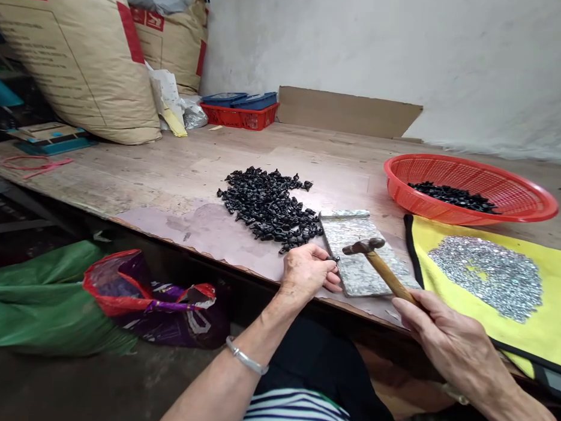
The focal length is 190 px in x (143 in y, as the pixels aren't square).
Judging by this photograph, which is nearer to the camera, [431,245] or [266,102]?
[431,245]

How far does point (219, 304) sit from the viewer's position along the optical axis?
2.351ft

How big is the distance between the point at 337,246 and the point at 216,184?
363 millimetres

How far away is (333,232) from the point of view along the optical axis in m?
0.380

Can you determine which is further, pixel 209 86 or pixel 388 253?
pixel 209 86

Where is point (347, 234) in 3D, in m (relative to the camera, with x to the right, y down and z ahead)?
(0.130, 0.062, 0.380)

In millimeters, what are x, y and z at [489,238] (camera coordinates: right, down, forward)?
(421, 73, 409)

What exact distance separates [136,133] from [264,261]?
76.6cm

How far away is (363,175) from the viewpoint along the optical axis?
1.959 ft

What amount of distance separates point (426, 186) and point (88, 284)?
89.8 cm

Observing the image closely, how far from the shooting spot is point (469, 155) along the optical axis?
82.8cm

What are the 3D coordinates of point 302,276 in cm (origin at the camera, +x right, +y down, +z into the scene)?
(2.7, 11.2, 24.6)

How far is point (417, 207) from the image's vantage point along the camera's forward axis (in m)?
0.415

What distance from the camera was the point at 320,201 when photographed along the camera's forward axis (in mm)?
478

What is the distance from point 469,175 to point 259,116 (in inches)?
30.39

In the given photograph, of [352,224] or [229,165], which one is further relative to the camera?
[229,165]

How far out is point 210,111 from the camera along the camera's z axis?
0.849 meters

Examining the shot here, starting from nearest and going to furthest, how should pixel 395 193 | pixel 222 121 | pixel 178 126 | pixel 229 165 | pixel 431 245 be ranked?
pixel 431 245 < pixel 395 193 < pixel 229 165 < pixel 178 126 < pixel 222 121

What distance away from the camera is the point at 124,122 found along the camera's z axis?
23.92 inches

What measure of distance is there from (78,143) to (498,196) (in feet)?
4.170

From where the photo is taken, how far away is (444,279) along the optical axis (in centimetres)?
31.8

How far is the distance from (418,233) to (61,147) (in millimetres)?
1101

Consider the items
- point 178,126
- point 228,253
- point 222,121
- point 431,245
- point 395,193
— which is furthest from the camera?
point 222,121
